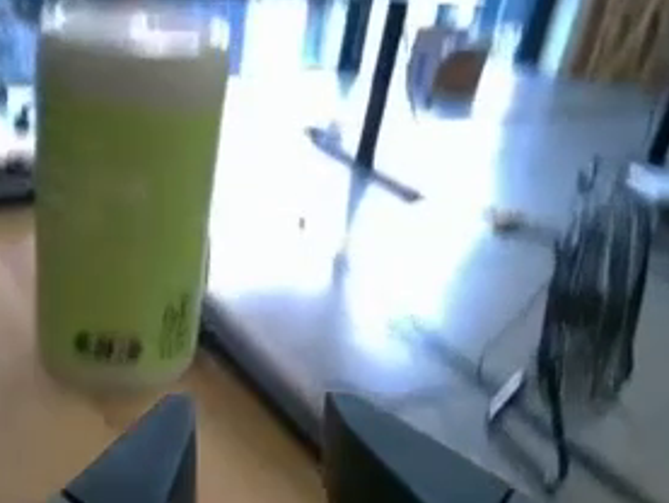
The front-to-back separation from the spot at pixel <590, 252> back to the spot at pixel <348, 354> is 28 centimetres.
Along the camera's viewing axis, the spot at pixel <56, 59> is 39 centimetres out.
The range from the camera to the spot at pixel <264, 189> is 307 centimetres.
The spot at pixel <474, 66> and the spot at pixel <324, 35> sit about 82 centimetres from each other.
